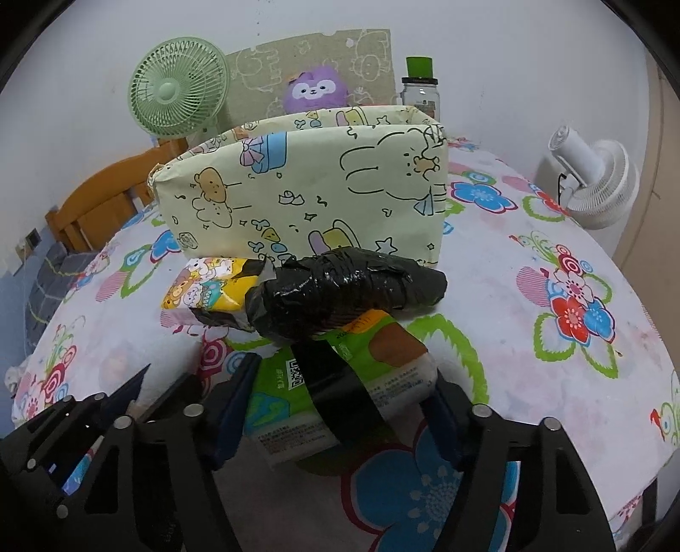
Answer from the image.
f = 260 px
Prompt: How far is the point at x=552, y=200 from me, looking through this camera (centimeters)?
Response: 24.1 centimeters.

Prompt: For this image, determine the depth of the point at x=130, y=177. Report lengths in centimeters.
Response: 55.9 centimeters.

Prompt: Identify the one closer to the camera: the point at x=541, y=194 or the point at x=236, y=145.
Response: The point at x=236, y=145.

